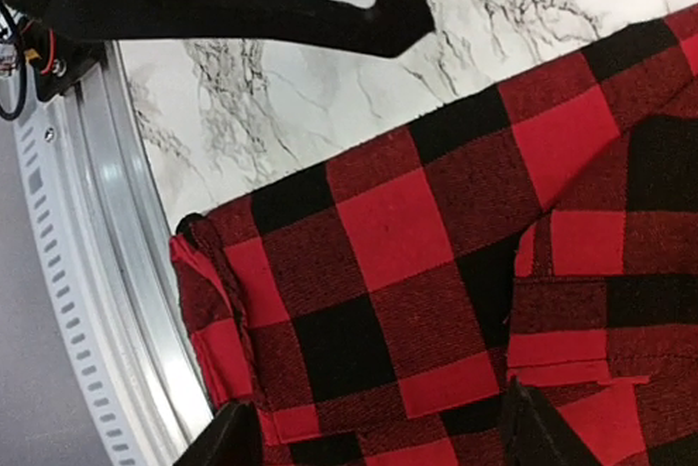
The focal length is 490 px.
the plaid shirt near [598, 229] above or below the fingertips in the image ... above
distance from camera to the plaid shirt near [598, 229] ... 153 millimetres
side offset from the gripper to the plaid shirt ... right by 80 millimetres
